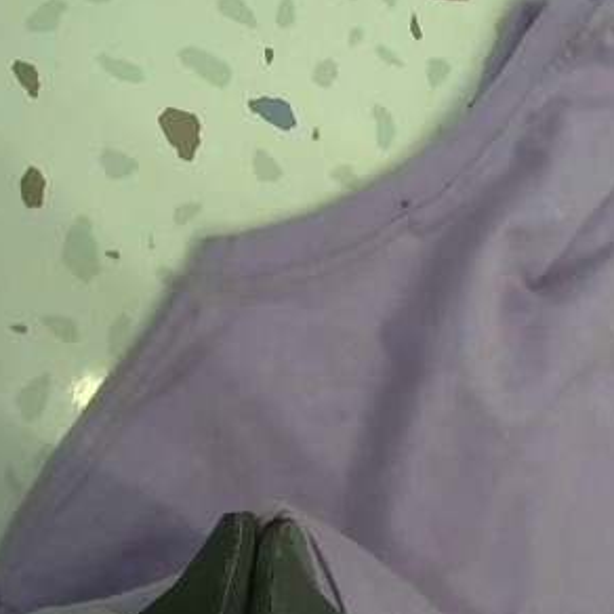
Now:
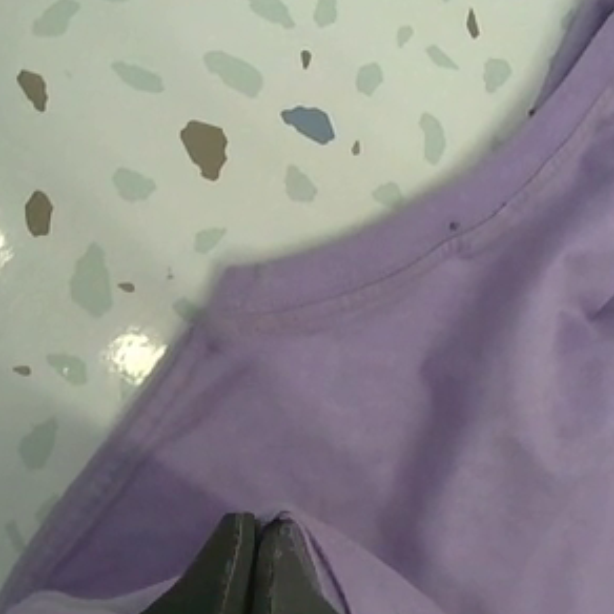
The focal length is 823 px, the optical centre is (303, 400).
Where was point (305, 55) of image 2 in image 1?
[269, 52]
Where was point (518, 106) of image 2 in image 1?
[458, 98]
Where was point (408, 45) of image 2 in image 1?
[360, 44]
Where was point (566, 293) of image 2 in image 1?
[508, 264]
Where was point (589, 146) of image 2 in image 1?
[522, 134]
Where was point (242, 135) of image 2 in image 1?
[214, 121]
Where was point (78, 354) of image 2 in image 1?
[70, 314]
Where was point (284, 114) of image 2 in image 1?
[251, 103]
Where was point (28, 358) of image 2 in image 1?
[24, 317]
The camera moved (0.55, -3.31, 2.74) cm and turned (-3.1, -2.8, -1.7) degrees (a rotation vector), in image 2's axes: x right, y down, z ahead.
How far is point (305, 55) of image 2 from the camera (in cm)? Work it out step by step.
Same point in image 1: (269, 52)
Lens distortion: small
With the camera's turn undone = (269, 52) rotated by (3.1, 2.8, 1.7) degrees = (320, -2)
Shift in y = -2 - 55 = -57 px
Pixels from centre = -2 - 400 = -402 px
Depth = (focal length × move down - pixels from centre × move ahead) / shift = (823 × (-3.31) - (-402) × 2.74) / (-57) = (-2724.13 - (-1101.48)) / (-57) = -1622.65 / (-57) = 28.5 cm
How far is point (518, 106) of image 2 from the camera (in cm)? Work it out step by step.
Same point in image 1: (458, 98)
Lens distortion: small
With the camera's turn undone = (458, 98) rotated by (3.1, 2.8, 1.7) degrees = (514, 48)
Shift in y = 48 - 106 = -58 px
Pixels from centre = 48 - 400 = -352 px
Depth = (focal length × move down - pixels from centre × move ahead) / shift = (823 × (-3.31) - (-352) × 2.74) / (-58) = (-2724.13 - (-964.48)) / (-58) = -1759.65 / (-58) = 30.3 cm
